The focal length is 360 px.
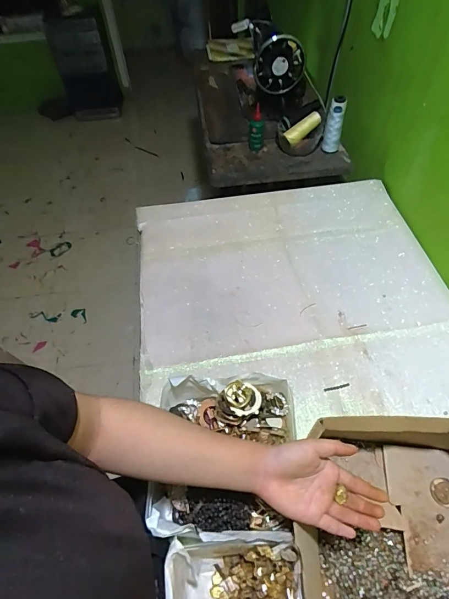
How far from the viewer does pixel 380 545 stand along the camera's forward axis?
448mm

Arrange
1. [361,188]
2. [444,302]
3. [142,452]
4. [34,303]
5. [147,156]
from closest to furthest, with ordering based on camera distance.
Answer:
[142,452]
[444,302]
[361,188]
[34,303]
[147,156]

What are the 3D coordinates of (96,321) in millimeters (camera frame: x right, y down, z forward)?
(-556, 97, 1548)

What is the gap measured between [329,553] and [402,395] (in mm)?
260

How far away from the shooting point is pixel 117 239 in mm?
1804

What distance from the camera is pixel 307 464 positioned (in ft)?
1.293

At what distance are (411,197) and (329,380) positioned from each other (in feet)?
1.491

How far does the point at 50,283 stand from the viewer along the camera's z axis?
162.9 cm

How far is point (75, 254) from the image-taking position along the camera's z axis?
5.693 ft

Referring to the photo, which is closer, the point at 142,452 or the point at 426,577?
the point at 142,452

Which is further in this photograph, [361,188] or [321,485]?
[361,188]

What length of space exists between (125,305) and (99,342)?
19.3cm

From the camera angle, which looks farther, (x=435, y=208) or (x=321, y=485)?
(x=435, y=208)

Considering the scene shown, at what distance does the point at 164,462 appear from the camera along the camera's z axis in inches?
14.95

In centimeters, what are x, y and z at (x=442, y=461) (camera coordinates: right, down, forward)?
(29.8, 22.1, 48.7)

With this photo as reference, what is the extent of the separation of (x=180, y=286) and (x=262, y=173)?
0.405 m

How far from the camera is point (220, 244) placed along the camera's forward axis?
0.789 meters

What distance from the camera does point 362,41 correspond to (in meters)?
0.870

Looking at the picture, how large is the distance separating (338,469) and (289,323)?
0.293m

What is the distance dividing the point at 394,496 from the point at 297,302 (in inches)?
13.61

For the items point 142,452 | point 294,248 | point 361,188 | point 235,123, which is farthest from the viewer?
point 235,123

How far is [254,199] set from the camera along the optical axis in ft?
2.804

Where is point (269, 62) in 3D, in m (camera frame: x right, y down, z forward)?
(0.109, -0.578, 0.869)
